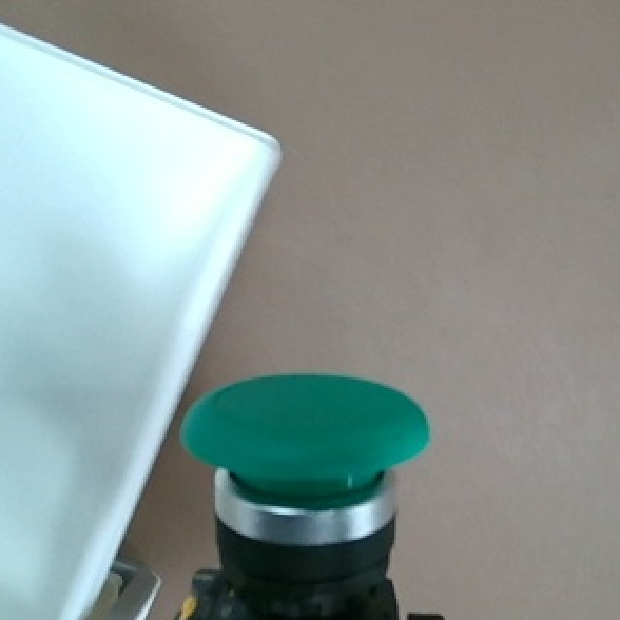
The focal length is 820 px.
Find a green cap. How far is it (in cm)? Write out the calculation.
Position in the image: (304, 437)
Edge pixels: (182, 438), (427, 438)
Span in pixels = 427 - 182 = 245 px
Actual span: about 3.8 cm
Distance from the camera = focal length * actual span / span in pixels = 820 * 3.8 / 245 = 12.7 cm
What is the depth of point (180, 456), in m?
0.422
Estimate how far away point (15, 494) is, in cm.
33.8
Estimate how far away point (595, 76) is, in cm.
42.1
